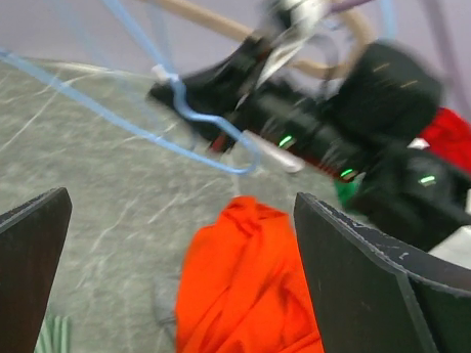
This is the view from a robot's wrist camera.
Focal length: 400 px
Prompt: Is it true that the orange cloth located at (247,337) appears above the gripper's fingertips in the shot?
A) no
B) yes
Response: A

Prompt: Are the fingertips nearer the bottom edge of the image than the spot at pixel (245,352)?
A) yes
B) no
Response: B

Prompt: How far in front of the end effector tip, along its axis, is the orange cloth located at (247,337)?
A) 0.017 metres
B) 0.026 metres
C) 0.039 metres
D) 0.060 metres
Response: D

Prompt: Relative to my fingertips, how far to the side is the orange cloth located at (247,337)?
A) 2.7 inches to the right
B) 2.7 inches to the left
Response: A

